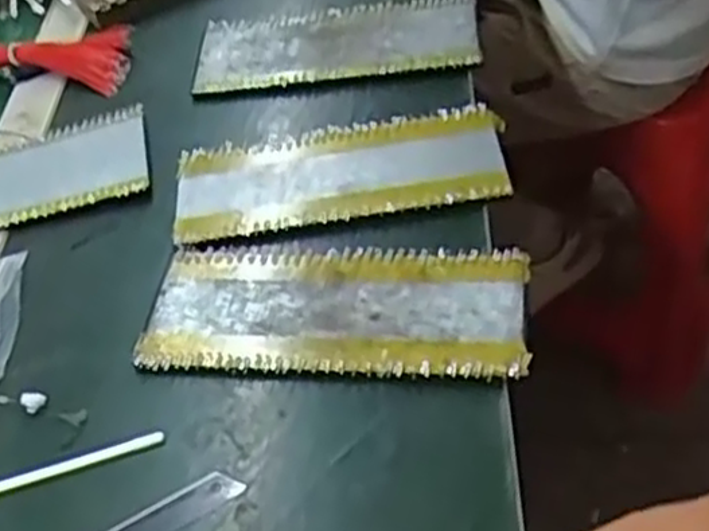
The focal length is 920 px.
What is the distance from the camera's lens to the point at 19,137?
24.65 inches

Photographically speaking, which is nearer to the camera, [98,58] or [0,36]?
[98,58]

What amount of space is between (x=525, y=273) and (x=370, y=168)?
0.13 metres

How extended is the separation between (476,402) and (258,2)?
384 mm

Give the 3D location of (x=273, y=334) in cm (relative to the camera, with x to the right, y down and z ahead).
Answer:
(-4.2, 3.6, 47.9)

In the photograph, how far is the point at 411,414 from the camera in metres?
0.44

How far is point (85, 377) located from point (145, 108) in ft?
0.75

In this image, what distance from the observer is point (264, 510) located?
0.42 m

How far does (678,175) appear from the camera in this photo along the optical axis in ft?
4.22

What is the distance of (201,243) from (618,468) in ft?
2.87

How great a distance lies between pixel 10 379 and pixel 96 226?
0.383 feet

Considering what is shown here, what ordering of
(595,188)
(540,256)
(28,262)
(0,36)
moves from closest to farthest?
(28,262) → (0,36) → (540,256) → (595,188)

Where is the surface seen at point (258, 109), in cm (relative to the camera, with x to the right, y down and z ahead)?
(-6.4, -10.4, 61.8)

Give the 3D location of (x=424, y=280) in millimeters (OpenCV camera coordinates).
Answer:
(37, 8, 494)

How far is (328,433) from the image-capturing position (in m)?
0.45

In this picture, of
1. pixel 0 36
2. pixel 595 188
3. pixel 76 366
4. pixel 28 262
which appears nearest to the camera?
pixel 76 366

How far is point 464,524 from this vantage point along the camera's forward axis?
403mm

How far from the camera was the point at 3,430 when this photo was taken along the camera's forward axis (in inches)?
18.19

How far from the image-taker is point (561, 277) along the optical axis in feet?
4.19

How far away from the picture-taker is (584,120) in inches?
39.20

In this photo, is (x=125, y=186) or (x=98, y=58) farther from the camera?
(x=98, y=58)

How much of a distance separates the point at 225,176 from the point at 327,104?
3.73 inches
